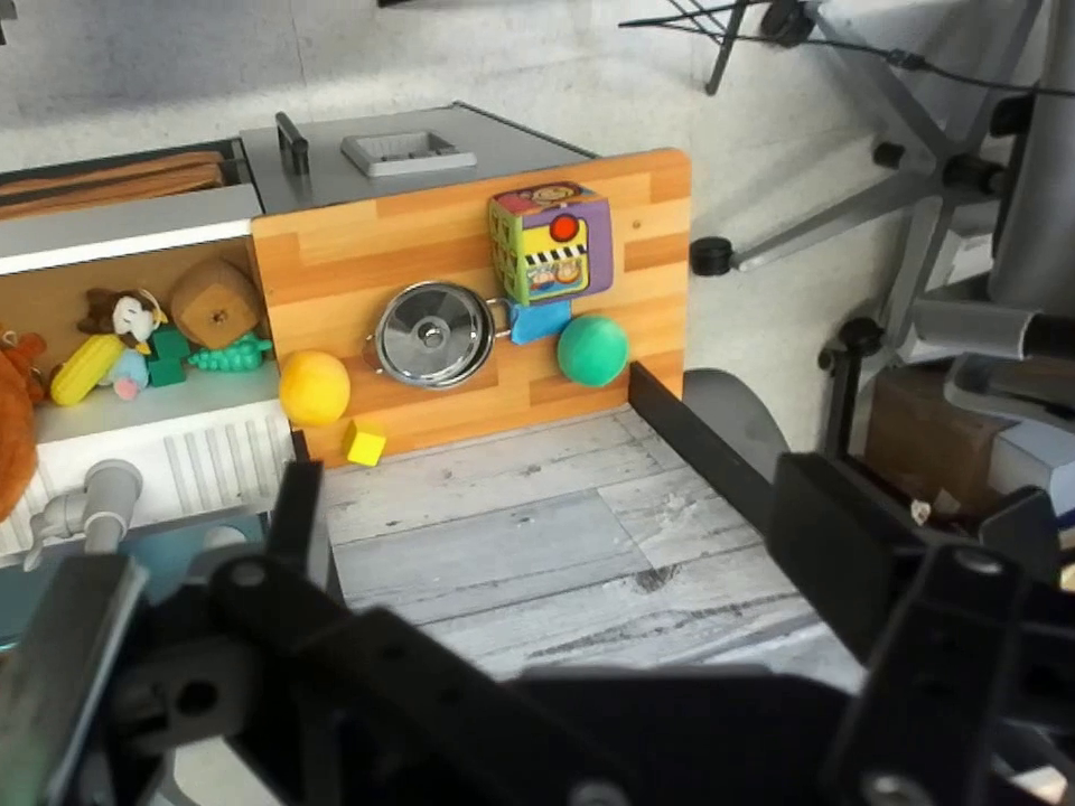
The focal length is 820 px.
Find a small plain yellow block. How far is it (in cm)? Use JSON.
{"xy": [365, 440], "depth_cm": 75.6}
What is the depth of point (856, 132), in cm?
139.7
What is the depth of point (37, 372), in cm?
77.0
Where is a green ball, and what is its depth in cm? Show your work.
Pixel: (595, 339)
Edges: (593, 316), (593, 386)
Span in pixels = 386 - 316 = 70 px
Actual span: about 6.5 cm
Depth = focal length * actual span / span in pixels = 820 * 6.5 / 70 = 76.1 cm
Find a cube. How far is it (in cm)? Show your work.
Pixel: (550, 219)
Edges: (491, 251), (612, 232)
Span in pixels = sqrt((612 - 491)^2 + (251 - 232)^2) = 122 px
Actual span: about 10.2 cm
Depth = focal length * actual span / span in pixels = 820 * 10.2 / 122 = 68.6 cm
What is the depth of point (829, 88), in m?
1.354
